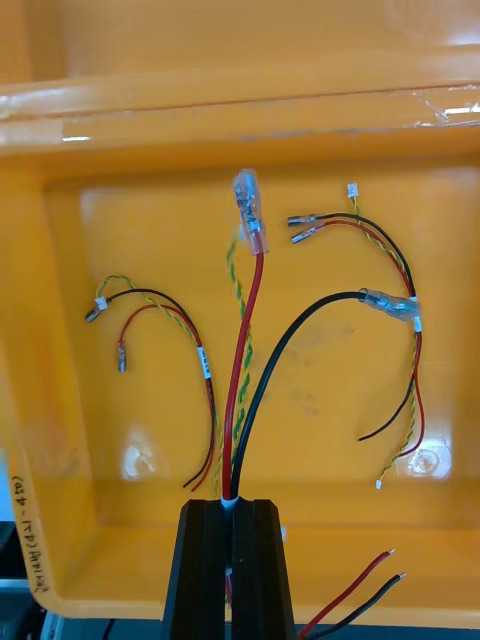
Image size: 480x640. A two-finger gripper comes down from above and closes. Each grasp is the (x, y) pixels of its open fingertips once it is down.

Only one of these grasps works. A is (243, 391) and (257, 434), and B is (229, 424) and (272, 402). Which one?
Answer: B

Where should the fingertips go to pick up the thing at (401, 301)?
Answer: [[292, 301], [315, 327]]

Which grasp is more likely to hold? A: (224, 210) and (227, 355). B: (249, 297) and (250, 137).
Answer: B

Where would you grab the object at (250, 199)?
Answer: [[207, 220], [295, 236]]

